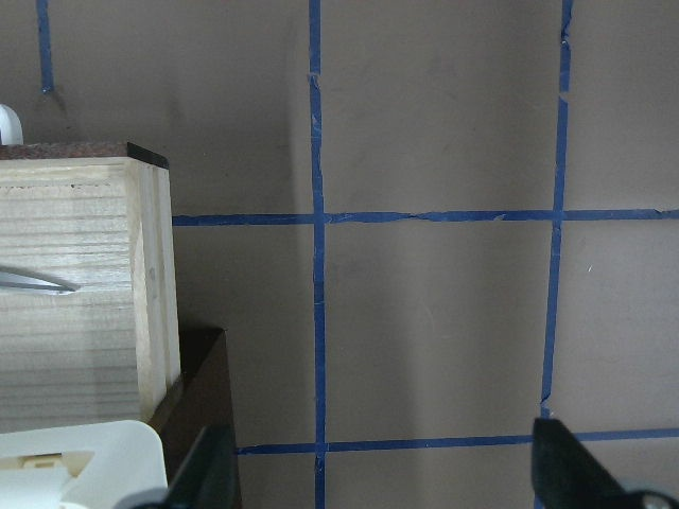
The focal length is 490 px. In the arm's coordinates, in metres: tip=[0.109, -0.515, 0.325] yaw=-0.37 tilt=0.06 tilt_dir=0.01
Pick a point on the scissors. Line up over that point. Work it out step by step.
Scissors: at (15, 281)
Going straight down, the gripper lands at: (336, 283)
Offset right in the picture ≈ -0.236 m
Offset up in the picture ≈ 0.026 m
Picture right, in the arm's axes = (cos(yaw), sin(yaw)) = (cos(-0.37), sin(-0.37)) = (0.932, -0.362)
Picture up, in the arm's axes = (-sin(yaw), cos(yaw)) = (0.362, 0.932)
Move = offset right · picture right + offset up · picture up = -0.236 · (0.932, -0.362) + 0.026 · (0.362, 0.932) = (-0.211, 0.110) m
Goal = tip + move = (0.109, -0.515) + (-0.211, 0.110) = (-0.102, -0.405) m
Length of the move = √((-0.211)² + 0.110²) = 0.238 m
Lined up already (within 0.02 m)? 0.238 ≥ 0.02, so no
